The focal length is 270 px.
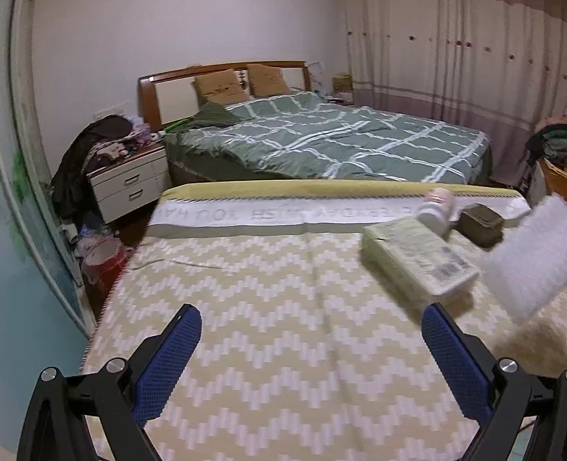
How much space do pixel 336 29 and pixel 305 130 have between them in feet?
8.44

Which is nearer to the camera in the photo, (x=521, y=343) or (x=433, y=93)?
(x=521, y=343)

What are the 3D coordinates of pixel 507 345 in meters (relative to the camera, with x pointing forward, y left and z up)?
(0.171, -0.202, -0.107)

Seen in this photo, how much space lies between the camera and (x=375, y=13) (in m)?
2.44

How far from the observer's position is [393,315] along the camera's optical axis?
0.22 metres

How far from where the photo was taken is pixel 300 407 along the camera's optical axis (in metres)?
0.16

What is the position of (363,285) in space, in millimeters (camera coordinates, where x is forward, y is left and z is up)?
(258, -79, -55)

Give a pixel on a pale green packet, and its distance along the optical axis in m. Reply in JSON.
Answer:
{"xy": [417, 256], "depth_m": 0.242}

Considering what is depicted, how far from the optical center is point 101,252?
115.4 centimetres

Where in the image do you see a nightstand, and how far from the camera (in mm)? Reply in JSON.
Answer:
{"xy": [132, 185], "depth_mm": 1669}

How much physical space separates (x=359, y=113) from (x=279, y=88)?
888 mm

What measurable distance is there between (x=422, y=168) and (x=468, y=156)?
0.49 metres

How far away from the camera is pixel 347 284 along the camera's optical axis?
0.26 m

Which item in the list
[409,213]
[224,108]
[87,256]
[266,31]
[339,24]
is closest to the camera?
[409,213]

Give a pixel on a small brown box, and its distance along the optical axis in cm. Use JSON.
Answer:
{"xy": [481, 222], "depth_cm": 29.6}

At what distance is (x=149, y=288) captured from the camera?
26.4 cm

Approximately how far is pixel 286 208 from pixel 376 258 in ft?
0.49

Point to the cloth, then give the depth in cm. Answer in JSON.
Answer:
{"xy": [265, 318], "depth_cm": 23.1}

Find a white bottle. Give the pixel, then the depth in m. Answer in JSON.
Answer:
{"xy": [435, 211], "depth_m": 0.295}

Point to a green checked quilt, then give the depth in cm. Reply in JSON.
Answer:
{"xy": [323, 140], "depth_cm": 130.8}

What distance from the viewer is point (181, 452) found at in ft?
0.42

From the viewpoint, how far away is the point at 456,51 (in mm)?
2029

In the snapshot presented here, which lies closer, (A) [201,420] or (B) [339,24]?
(A) [201,420]
